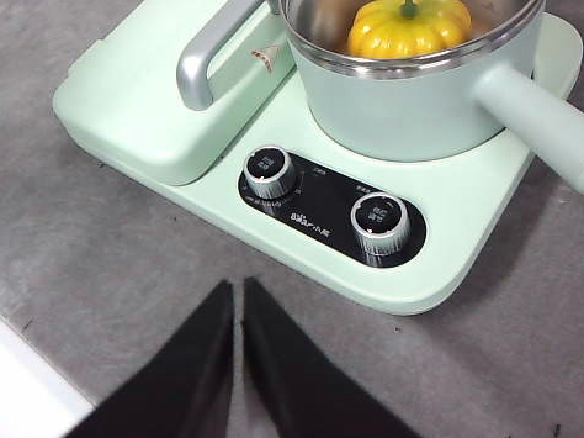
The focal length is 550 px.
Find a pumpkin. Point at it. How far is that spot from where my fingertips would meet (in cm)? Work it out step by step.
Where the fingertips would meet: pixel (239, 298), depth ≈ 12.3 cm
Pumpkin: pixel (415, 21), depth ≈ 35.3 cm
Forward = object depth − fingertip depth = 35.3 − 12.3 = 23.0 cm
Right of the fingertips ≈ 11.3 cm
Down from the fingertips ≈ -12.0 cm
Straight-line distance = √(forward² + right² + down²) = √(23.0² + 11.3² + (-12.0)²) = 28.3 cm
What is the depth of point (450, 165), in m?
0.355
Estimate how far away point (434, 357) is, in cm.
34.3
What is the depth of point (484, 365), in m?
0.332
